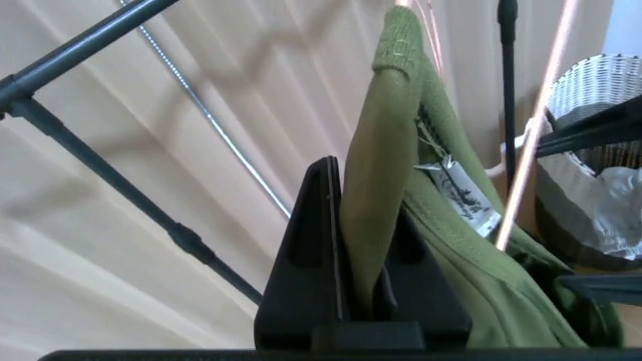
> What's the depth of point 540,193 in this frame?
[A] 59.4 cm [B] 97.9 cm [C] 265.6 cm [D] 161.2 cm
B
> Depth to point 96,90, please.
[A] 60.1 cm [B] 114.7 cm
A
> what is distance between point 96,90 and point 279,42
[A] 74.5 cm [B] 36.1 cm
B
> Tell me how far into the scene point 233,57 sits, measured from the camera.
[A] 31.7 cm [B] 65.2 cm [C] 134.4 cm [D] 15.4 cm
B
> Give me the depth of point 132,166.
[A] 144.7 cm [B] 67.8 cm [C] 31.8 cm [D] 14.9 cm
B
